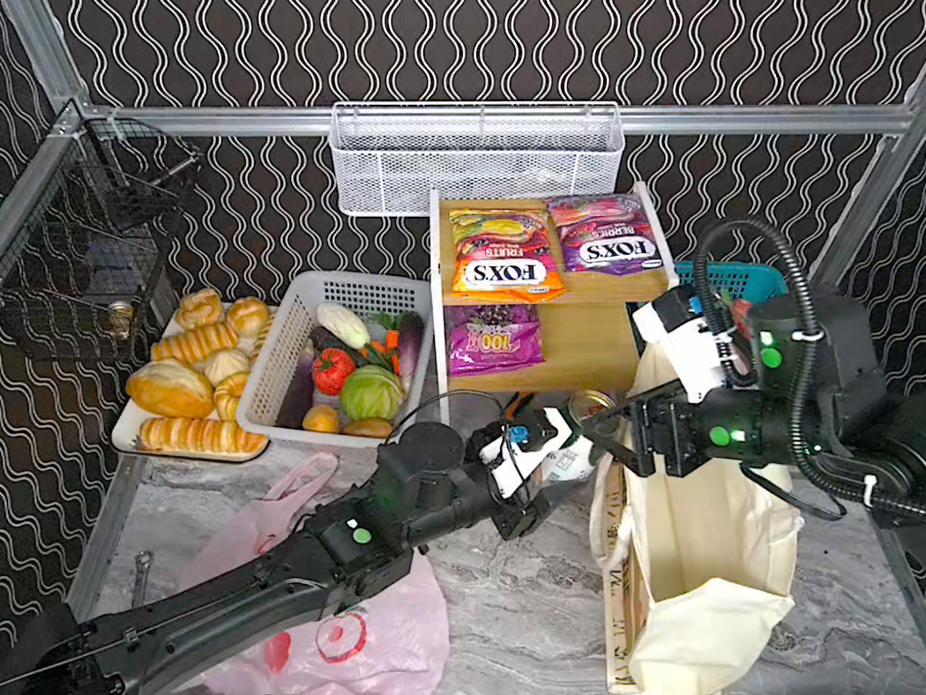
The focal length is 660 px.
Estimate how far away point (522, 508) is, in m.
0.616
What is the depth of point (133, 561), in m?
0.930
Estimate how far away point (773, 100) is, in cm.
95.1
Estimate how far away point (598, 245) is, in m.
0.809
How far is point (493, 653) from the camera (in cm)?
85.5
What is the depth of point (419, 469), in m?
0.535
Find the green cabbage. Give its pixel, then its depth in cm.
(372, 392), 100.9 cm
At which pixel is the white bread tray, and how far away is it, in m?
(128, 434), 1.059 m
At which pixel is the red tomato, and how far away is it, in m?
(331, 367), 1.072 m
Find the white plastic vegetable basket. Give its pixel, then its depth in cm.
(340, 359), 107.8 cm
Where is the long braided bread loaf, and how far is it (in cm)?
(160, 433), 102.9 cm
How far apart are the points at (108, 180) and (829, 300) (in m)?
0.977
